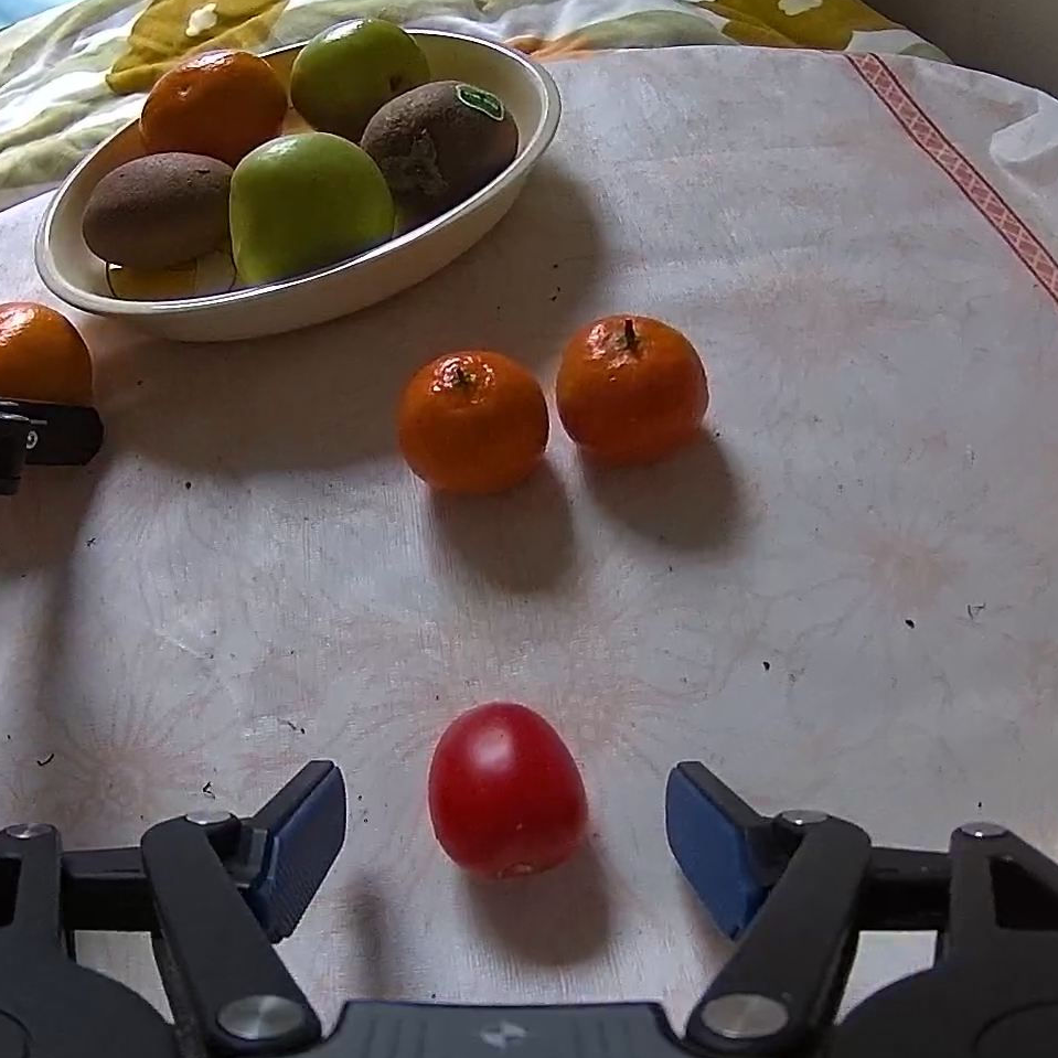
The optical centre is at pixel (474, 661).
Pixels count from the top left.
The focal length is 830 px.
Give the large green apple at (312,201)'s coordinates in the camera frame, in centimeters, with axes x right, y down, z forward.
[-5.3, -10.9, 21.4]
